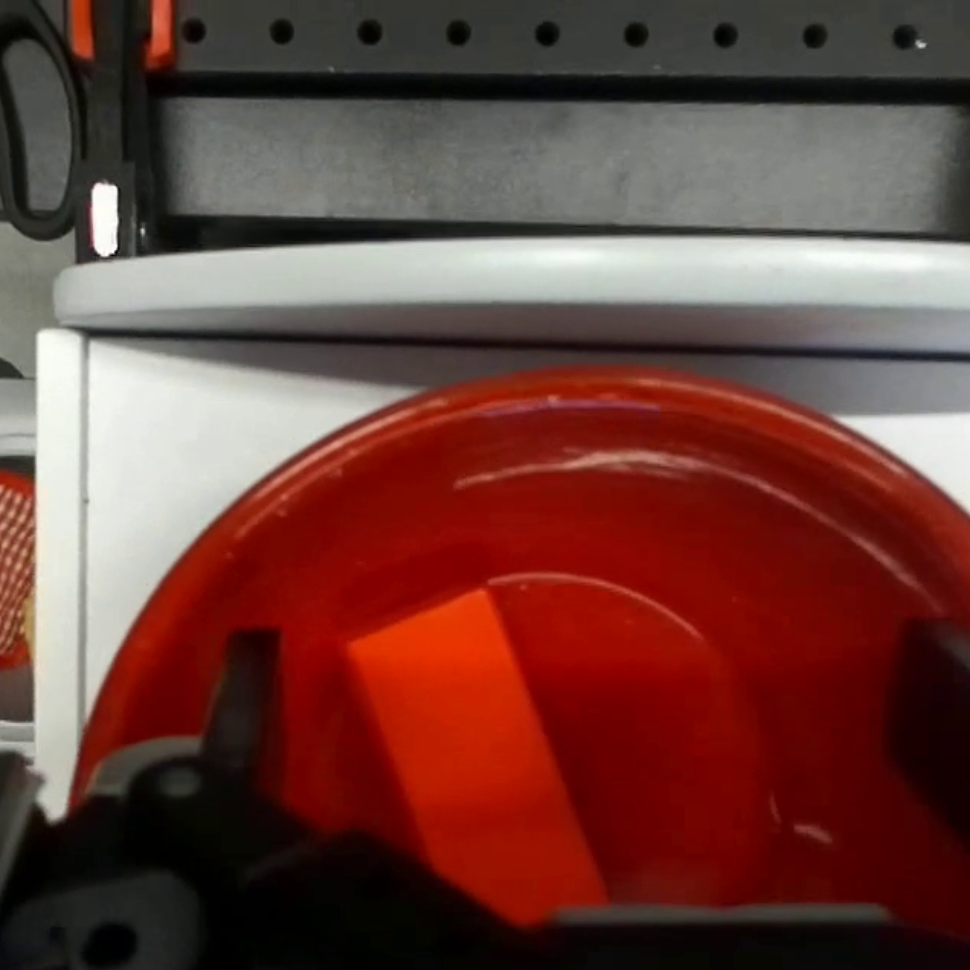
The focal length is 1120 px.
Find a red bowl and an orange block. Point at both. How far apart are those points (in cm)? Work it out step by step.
Red bowl: at (706, 546), depth ≈ 19.3 cm
Orange block: at (435, 673), depth ≈ 20.1 cm
Difference in the image plane ≈ 5.2 cm
Depth difference = 20.1 − 19.3 = 0.8 cm
Total distance = √(difference in the image plane² + depth difference²) = √(5.2² + 0.8²) = 5.3 cm
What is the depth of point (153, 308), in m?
0.192
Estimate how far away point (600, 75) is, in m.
0.327
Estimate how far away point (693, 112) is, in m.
0.336
